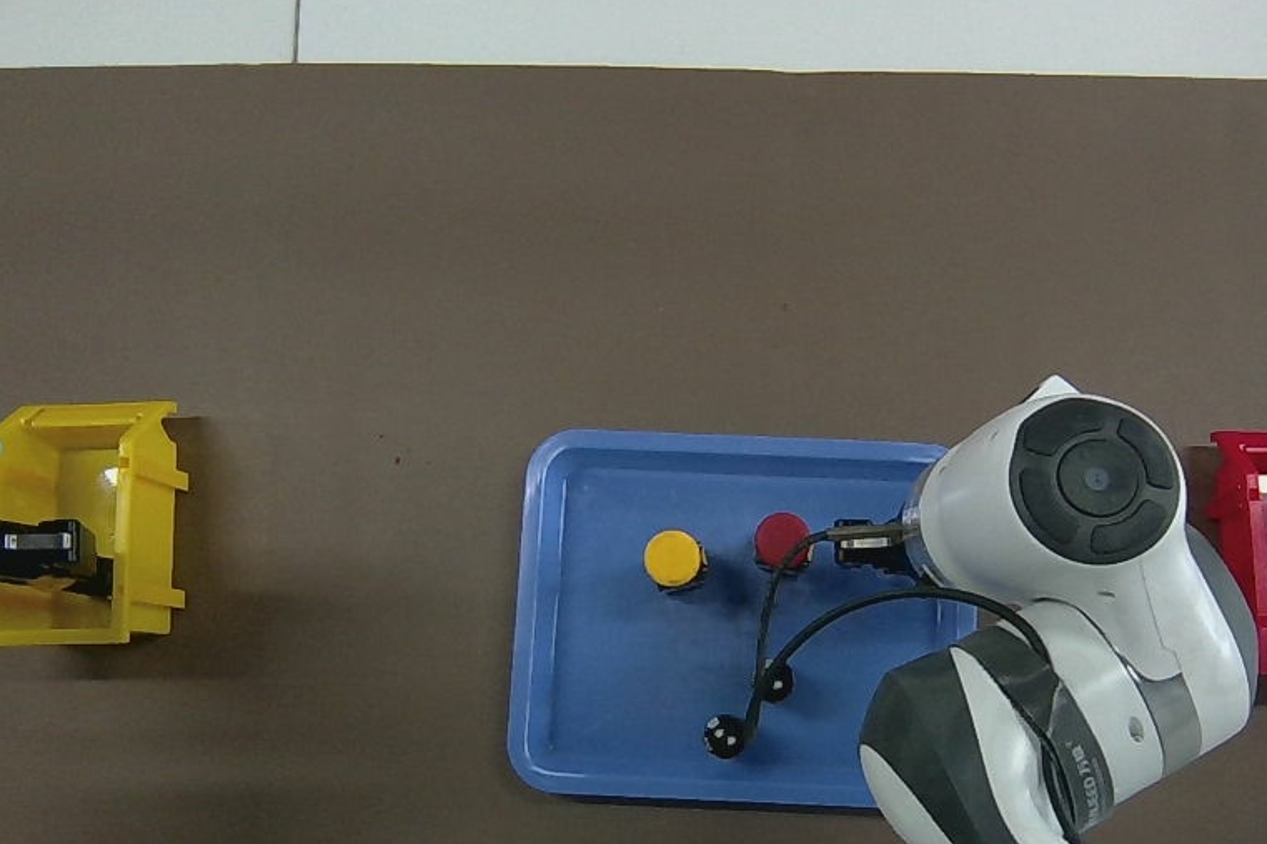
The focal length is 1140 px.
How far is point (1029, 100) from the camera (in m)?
0.890
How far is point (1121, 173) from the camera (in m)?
0.891
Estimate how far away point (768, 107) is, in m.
0.893
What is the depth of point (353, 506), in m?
0.864
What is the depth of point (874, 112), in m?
0.894
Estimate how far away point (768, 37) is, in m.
0.910
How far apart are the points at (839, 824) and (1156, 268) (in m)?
0.490
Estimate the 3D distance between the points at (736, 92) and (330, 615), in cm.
50.9
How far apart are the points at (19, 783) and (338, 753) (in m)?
0.236
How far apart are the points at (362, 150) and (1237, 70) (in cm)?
69.0
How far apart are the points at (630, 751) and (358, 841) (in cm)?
21.0
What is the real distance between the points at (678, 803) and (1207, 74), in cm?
69.9
